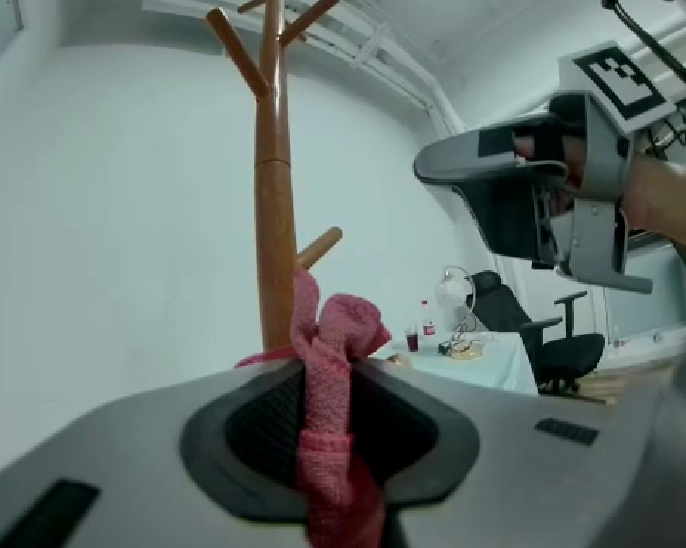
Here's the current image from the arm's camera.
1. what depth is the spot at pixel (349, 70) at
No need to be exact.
1415 millimeters.
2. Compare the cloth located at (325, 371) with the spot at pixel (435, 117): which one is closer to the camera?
The cloth located at (325, 371).
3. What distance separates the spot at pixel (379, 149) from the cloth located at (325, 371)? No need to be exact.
1620 millimeters.
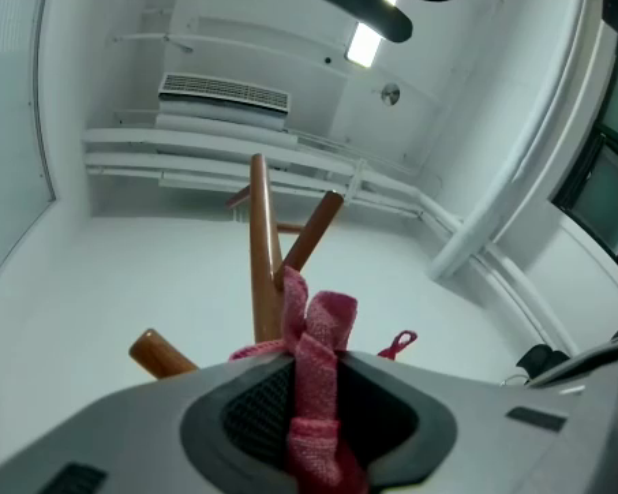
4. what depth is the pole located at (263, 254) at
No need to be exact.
184 millimeters.
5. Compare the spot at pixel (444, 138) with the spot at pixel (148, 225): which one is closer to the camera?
The spot at pixel (148, 225).
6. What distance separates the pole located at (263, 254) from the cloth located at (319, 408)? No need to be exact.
131 millimeters.
